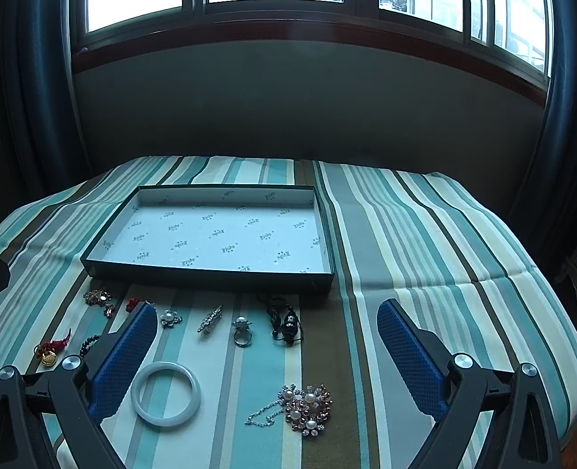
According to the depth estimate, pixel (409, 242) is 412 mm from the camera.
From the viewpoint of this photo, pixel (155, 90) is 768 mm away.
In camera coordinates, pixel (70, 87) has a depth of 654 mm.
